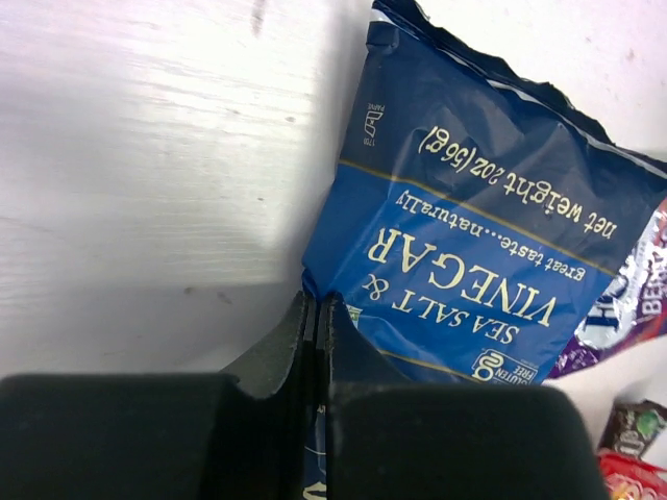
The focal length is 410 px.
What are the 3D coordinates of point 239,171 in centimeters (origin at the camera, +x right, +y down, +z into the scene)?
(-3.2, -2.6, 13.0)

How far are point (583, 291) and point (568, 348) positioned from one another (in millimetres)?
84

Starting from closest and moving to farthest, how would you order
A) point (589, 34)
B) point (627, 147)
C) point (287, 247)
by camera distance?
point (287, 247), point (589, 34), point (627, 147)

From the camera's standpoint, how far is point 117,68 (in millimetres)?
106

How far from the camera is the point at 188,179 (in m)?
0.12

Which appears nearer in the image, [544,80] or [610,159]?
[610,159]

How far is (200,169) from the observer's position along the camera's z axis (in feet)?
0.41

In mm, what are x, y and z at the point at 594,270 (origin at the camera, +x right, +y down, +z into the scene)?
(105, 7, 166)

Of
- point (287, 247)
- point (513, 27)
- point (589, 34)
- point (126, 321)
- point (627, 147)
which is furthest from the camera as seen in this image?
point (627, 147)

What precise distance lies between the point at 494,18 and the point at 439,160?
0.08 m

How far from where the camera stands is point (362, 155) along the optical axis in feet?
0.44

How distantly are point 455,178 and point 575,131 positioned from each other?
0.181 ft

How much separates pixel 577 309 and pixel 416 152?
10.4 cm

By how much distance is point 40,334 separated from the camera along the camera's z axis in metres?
0.12

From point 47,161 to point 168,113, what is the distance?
33mm

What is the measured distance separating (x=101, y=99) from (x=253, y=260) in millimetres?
65

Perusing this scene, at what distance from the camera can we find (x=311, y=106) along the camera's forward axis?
0.14m

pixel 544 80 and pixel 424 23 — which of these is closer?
pixel 424 23

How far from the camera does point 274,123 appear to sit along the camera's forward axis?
13.1 cm

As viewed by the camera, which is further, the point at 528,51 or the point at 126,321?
the point at 528,51

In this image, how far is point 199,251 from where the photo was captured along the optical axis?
0.429 ft

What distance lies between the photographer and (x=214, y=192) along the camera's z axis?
128mm

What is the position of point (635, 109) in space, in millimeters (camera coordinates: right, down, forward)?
(169, -82, 229)
